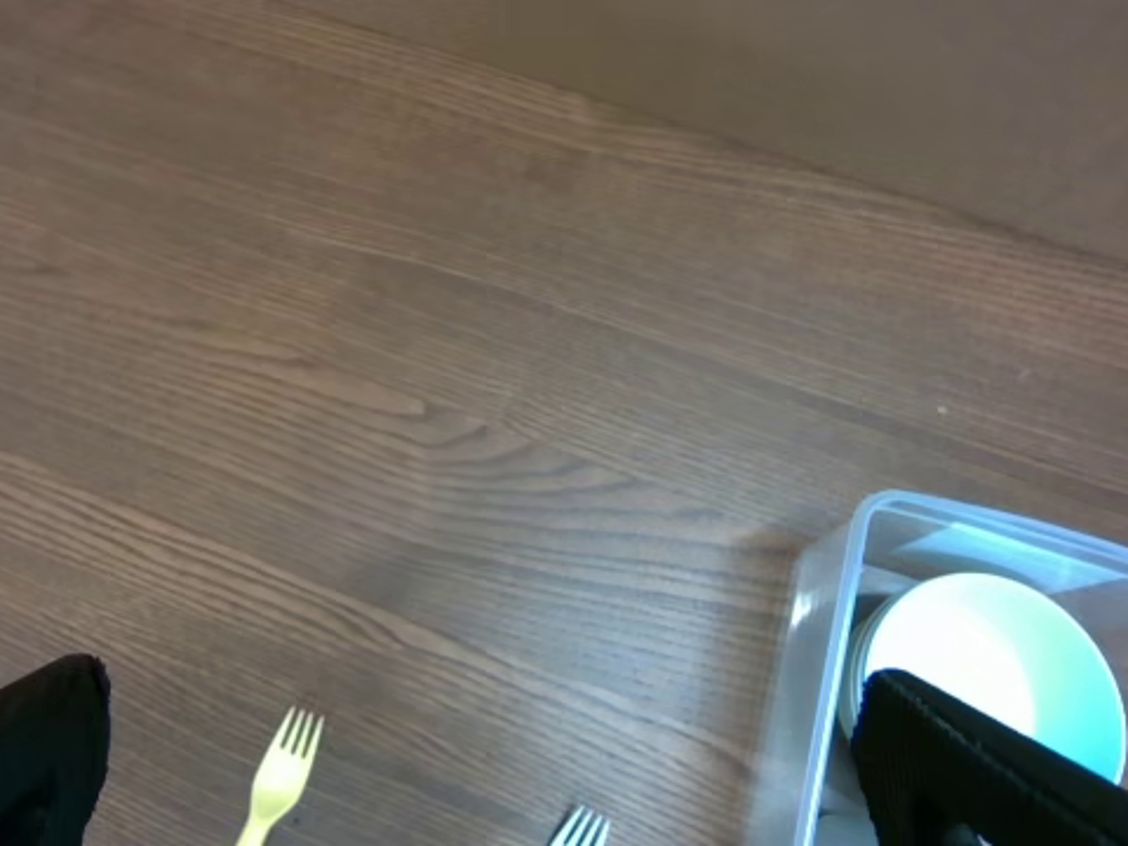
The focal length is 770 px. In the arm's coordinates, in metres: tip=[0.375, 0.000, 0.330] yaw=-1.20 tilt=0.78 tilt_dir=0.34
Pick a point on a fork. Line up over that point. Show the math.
Fork: at (285, 767)
Going straight down, the gripper lands at: (464, 686)
Offset right in the image: about -0.093 m
Offset up in the image: about -0.041 m
Image right, in the arm's axes = (cos(yaw), sin(yaw)) = (cos(-1.20), sin(-1.20)) = (0.362, -0.932)
Image up, in the arm's axes = (-sin(yaw), cos(yaw)) = (0.932, 0.362)
Move = offset right * image right + offset up * image up = -0.093 * (0.362, -0.932) + (-0.041) * (0.932, 0.362) = (-0.072, 0.072) m
Target = tip + move = (0.375, 0.000) + (-0.072, 0.072) = (0.303, 0.072) m
Distance to move = sqrt((-0.072)^2 + 0.072^2) = 0.102 m
Lined up to begin with (within 0.02 m)? 0.102 >= 0.02, so no
